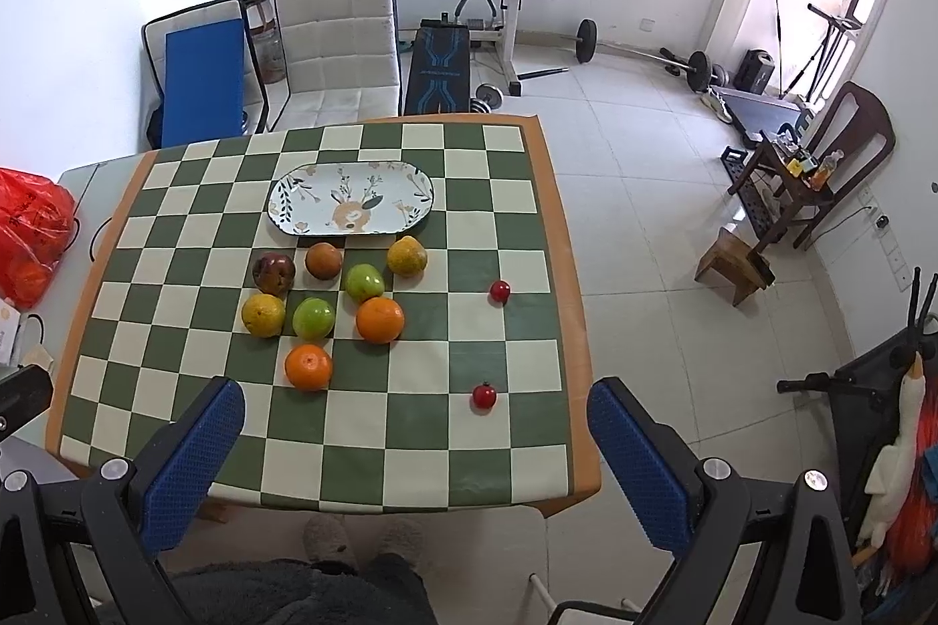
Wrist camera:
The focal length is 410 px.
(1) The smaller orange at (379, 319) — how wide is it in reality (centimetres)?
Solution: The breadth of the smaller orange at (379, 319) is about 6.5 centimetres.
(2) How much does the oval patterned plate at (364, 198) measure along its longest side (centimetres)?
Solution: At its longest, the oval patterned plate at (364, 198) measures roughly 28.3 centimetres.
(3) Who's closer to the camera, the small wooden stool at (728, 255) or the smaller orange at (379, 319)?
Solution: Of the small wooden stool at (728, 255) and the smaller orange at (379, 319), the shallower in depth is the smaller orange.
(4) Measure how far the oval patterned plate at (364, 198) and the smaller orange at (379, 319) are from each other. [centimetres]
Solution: The actual distance between the oval patterned plate at (364, 198) and the smaller orange at (379, 319) is close to 24.5 centimetres.
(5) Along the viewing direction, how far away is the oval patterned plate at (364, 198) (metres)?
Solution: Measured from the camera, the oval patterned plate at (364, 198) is 0.695 metres away.
